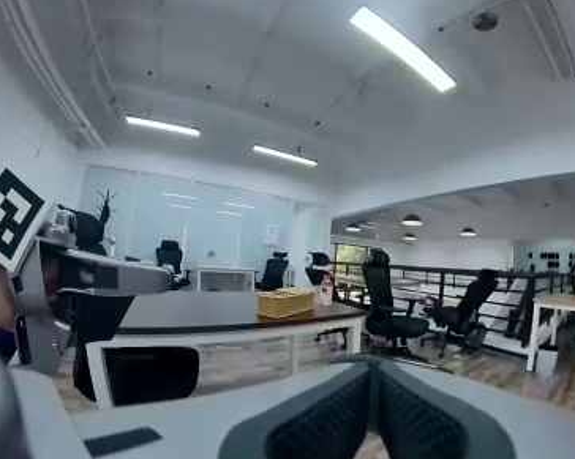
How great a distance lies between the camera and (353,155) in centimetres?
529.6

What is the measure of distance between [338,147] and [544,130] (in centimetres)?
381.4

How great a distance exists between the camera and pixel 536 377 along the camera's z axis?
3.482 feet

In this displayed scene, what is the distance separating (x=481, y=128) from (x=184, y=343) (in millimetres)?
3710

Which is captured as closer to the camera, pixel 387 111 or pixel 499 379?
pixel 499 379

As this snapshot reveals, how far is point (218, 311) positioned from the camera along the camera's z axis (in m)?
1.07

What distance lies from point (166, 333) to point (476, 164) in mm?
3452

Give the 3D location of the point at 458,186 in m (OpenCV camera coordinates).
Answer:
(2.242, -0.632, 2.623)

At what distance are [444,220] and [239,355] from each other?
17.299 feet

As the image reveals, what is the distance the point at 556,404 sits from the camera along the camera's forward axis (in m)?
0.67

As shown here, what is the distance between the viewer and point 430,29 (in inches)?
74.07

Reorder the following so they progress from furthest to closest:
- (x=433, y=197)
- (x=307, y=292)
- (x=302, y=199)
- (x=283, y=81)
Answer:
(x=302, y=199) > (x=283, y=81) > (x=433, y=197) > (x=307, y=292)

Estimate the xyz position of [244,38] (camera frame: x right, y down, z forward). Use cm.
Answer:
(-74.2, -251.4, 289.6)

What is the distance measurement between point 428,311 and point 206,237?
4.22 m

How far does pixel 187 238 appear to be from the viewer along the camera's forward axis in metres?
4.83

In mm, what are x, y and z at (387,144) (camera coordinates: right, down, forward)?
(1835, -1695, 4199)

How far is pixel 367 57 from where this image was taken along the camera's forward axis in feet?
8.95

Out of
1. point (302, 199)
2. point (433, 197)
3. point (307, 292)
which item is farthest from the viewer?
point (302, 199)

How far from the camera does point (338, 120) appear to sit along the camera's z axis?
433.4cm

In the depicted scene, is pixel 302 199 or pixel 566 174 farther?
pixel 302 199

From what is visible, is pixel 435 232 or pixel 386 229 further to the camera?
pixel 386 229

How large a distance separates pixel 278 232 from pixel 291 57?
342.1 cm

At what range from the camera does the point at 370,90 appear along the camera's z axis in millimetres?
3337
